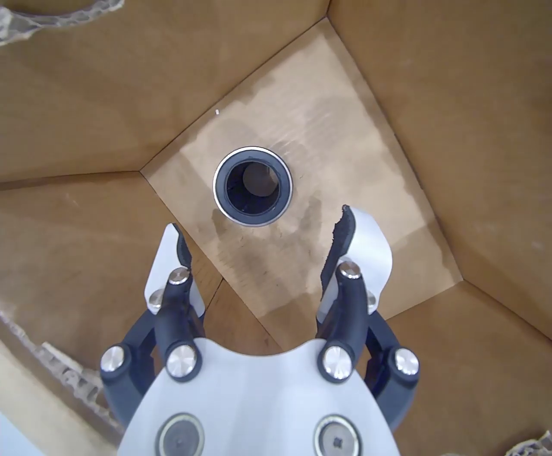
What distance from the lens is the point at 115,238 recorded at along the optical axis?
0.139 metres

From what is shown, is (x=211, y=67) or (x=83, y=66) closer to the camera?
(x=83, y=66)

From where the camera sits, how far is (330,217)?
200 mm

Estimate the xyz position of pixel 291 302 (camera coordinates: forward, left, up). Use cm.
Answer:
(22.9, -2.7, -9.4)

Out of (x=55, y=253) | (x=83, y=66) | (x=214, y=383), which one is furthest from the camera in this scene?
(x=55, y=253)

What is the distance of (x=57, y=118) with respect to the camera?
8.6cm

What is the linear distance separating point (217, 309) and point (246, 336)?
44 millimetres

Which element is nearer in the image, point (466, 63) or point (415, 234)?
point (466, 63)

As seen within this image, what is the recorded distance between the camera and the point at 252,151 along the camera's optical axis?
0.405 feet

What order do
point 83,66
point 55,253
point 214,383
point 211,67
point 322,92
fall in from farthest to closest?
point 322,92, point 211,67, point 55,253, point 83,66, point 214,383

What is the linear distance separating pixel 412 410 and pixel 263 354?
13.6cm

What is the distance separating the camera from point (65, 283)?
0.099m

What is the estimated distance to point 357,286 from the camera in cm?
7.9

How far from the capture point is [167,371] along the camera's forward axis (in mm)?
54

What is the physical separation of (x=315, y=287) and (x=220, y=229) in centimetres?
11.9

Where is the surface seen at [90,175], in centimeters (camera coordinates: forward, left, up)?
(14.8, 13.2, 3.3)

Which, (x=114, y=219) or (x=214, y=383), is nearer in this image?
(x=214, y=383)

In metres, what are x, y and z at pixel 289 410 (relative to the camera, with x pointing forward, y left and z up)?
(0.048, -0.006, -0.047)

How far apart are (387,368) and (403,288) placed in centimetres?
18.3

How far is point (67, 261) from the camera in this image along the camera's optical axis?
0.105 metres

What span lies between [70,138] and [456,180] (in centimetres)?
24.2

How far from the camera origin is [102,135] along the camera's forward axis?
0.120 metres

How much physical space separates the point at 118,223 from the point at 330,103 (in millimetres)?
195
